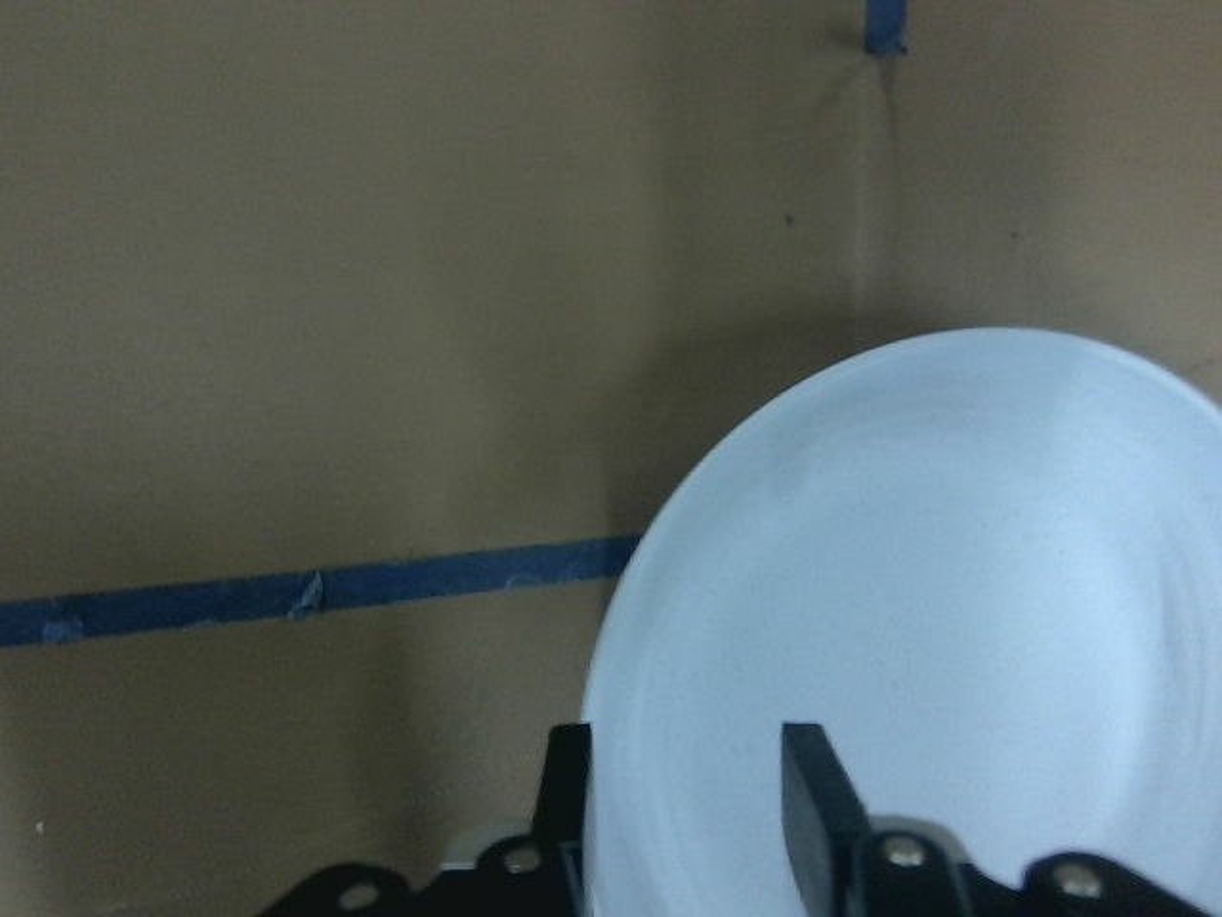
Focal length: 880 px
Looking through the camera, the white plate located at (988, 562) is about 0.234 m away.
